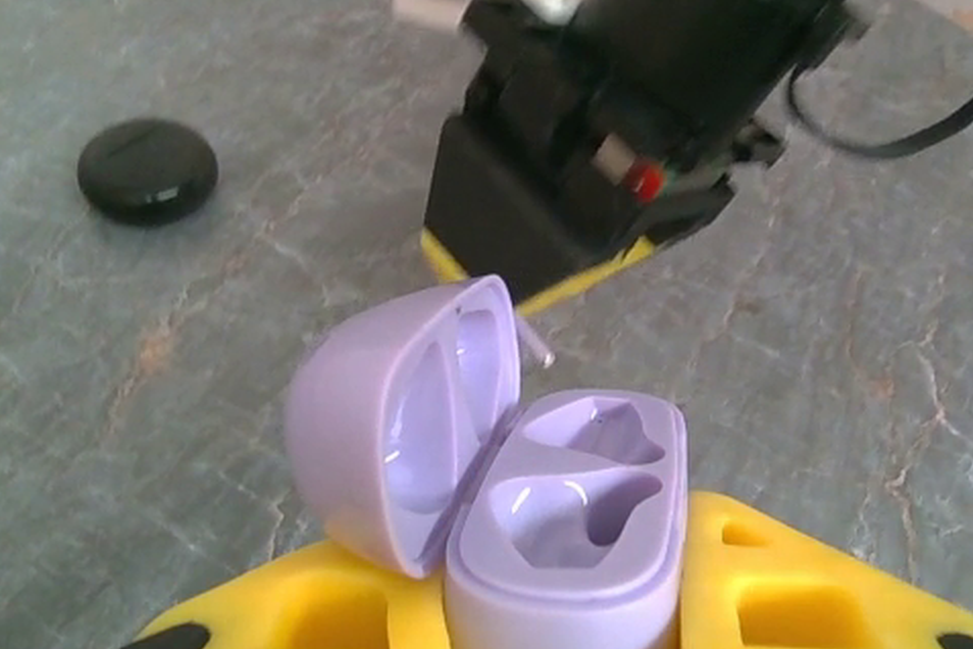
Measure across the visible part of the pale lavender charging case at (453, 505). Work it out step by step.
Real size ≈ 3.4 cm
Edges: (309, 505), (686, 505)
Apparent size = 686 − 309 = 377 px
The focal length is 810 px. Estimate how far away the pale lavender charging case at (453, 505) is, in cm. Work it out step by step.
Distance from the camera = focal length × real size / apparent size = 810 × 3.4 / 377 = 7.3 cm
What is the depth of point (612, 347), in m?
0.322
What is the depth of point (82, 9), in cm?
37.9
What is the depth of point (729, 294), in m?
0.356
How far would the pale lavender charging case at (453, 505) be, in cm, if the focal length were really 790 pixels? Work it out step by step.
Distance from the camera = focal length × real size / apparent size = 790 × 3.4 / 377 = 7.1 cm
